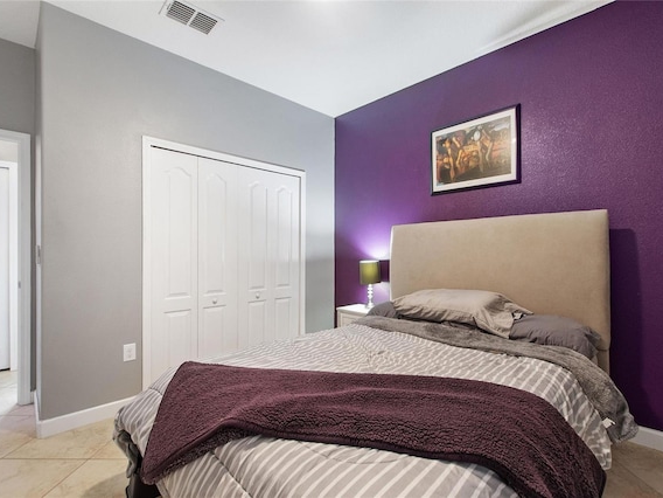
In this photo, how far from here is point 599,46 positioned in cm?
215

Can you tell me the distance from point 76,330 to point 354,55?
2907mm

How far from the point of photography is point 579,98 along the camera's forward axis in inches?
88.0

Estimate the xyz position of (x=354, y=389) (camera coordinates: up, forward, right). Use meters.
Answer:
(-0.48, 1.14, 0.08)

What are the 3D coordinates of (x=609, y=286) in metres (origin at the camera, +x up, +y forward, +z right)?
(-0.23, 2.04, 1.71)

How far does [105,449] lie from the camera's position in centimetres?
205

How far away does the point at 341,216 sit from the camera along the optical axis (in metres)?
3.94

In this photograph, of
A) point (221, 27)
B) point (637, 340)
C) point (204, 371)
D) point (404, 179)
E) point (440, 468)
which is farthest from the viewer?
point (404, 179)

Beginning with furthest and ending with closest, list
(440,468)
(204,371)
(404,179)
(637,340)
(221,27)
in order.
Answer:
1. (404,179)
2. (221,27)
3. (637,340)
4. (204,371)
5. (440,468)

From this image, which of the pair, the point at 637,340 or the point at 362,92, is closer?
the point at 637,340

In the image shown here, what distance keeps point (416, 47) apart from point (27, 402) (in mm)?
4135

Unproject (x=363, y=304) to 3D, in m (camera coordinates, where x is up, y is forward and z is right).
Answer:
(-0.60, 3.63, 0.35)

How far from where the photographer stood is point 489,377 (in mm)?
1354

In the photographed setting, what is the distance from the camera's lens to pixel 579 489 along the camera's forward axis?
973 mm

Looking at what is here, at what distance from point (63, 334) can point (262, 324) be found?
156 cm

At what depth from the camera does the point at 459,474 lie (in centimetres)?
77

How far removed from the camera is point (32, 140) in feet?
8.74

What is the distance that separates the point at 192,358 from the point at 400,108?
3017 mm

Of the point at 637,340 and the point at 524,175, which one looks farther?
the point at 524,175

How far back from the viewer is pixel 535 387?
127 centimetres

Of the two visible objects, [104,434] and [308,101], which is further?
[308,101]

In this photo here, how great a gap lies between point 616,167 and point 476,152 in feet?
3.05

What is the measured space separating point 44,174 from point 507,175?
10.6ft
